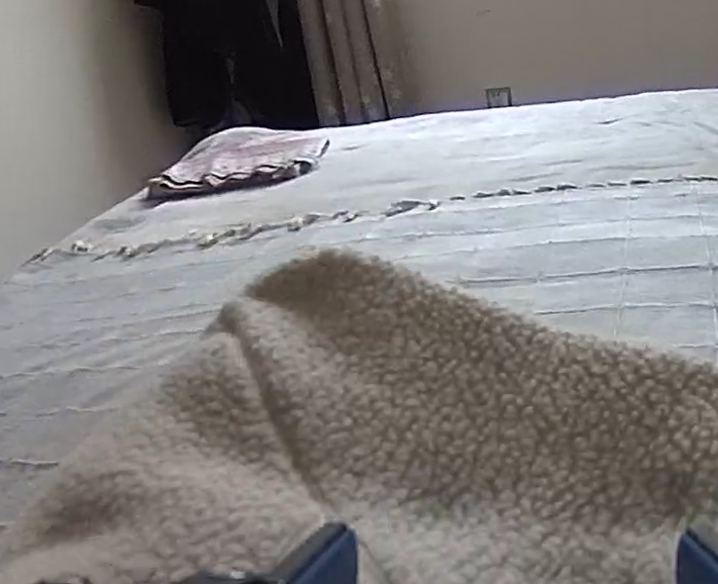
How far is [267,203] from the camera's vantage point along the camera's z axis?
1.118 metres

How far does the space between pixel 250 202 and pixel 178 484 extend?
0.949 meters

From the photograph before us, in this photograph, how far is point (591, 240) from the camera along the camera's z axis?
2.220ft

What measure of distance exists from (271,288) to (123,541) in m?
0.150

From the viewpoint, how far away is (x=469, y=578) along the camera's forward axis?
17.8 centimetres

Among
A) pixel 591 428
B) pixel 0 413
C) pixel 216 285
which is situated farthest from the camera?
pixel 216 285

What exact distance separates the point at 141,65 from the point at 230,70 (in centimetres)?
30.7

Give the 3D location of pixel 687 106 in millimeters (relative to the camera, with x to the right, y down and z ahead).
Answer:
(553, -333, 1184)

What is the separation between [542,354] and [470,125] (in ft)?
3.811

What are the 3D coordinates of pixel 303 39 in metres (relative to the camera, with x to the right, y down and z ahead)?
(-0.210, -0.846, 2.436)

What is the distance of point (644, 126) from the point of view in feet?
3.547

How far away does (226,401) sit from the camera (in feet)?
0.847

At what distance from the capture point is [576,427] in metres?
0.224

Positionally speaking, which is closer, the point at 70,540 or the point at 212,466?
the point at 70,540

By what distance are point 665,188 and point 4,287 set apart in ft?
2.975

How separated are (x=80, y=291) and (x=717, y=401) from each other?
86.4cm

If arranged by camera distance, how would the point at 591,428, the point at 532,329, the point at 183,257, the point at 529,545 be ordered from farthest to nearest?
1. the point at 183,257
2. the point at 532,329
3. the point at 591,428
4. the point at 529,545

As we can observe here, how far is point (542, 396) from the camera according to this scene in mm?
237

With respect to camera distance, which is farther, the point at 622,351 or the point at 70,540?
the point at 622,351

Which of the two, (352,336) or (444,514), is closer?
(444,514)

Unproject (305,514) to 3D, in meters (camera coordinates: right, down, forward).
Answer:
(-0.016, 0.062, 0.204)

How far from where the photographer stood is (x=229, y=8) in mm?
2301

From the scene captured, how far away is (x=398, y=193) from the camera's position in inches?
38.66
